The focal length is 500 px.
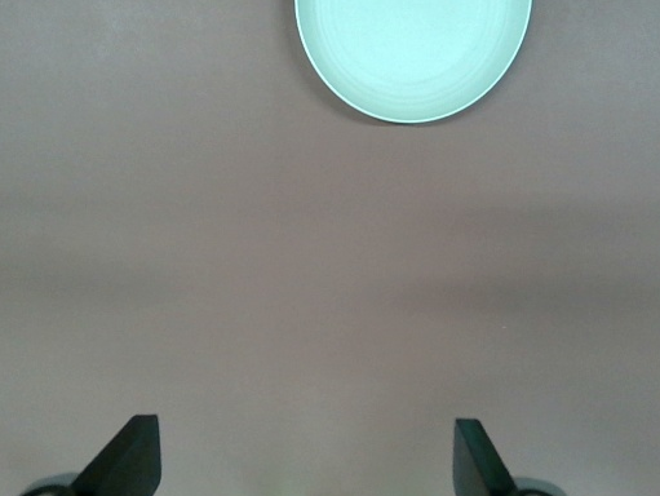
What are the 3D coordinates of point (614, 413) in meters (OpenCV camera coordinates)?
(0.372, 0.217, 0.638)

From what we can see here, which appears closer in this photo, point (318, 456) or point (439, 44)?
point (439, 44)

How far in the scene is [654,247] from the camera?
0.566m

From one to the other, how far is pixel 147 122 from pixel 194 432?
0.396 m

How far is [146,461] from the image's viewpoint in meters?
0.142

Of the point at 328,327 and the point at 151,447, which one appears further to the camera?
the point at 328,327

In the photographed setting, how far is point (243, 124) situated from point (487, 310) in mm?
355

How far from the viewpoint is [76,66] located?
0.520 m

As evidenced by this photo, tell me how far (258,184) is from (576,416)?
1.648 feet

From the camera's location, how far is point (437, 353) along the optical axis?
61.5cm

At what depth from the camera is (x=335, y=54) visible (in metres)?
0.506

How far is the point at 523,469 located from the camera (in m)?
0.668

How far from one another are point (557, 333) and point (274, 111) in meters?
0.426

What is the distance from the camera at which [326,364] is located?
62.4cm

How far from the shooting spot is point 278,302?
23.57 inches

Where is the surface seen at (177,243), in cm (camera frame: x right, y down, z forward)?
(-17.5, -0.5, 57.8)

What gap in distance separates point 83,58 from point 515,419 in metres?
0.661

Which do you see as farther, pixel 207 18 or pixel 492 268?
pixel 492 268

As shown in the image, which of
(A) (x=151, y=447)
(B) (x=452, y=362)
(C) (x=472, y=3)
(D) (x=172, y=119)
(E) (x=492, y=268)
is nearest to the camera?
(A) (x=151, y=447)

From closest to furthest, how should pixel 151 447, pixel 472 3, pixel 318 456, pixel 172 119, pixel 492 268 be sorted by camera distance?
pixel 151 447 → pixel 472 3 → pixel 172 119 → pixel 492 268 → pixel 318 456

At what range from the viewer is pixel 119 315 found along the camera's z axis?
608 mm

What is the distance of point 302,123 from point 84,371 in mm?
414

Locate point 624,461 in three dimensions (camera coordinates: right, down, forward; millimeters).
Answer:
(400, 290, 661)
